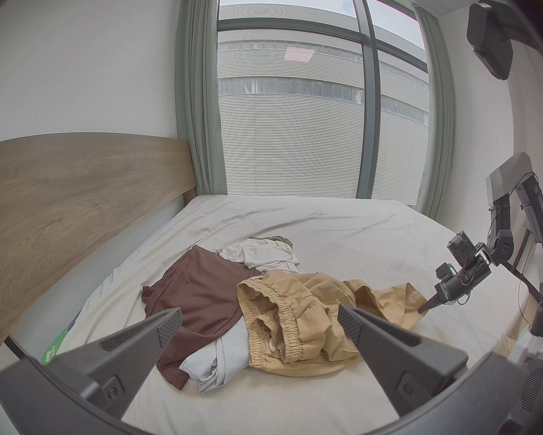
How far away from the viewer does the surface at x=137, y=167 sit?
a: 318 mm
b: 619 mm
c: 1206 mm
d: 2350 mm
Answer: b
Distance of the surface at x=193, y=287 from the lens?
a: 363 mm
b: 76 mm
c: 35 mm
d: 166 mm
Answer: a
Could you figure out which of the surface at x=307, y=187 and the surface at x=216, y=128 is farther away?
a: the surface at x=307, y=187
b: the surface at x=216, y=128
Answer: a
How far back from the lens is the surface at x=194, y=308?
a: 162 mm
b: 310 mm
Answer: b
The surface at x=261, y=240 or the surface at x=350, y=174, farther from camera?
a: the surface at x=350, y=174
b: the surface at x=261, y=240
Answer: a
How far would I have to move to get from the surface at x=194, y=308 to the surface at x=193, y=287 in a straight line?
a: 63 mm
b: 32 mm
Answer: a
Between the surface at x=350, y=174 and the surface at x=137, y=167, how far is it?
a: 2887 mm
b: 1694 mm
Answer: b
